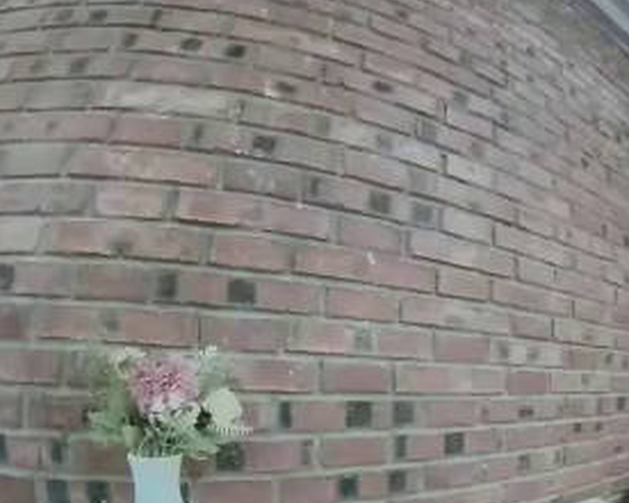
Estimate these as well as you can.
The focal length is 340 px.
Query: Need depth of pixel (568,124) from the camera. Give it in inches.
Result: 32.2 in.
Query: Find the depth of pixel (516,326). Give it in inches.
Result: 24.1 in.
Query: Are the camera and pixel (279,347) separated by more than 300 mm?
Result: Yep.
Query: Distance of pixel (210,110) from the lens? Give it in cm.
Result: 62.6 cm.
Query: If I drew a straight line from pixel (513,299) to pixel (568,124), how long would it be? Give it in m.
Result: 0.585 m.
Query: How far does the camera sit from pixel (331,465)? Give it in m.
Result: 0.485 m.
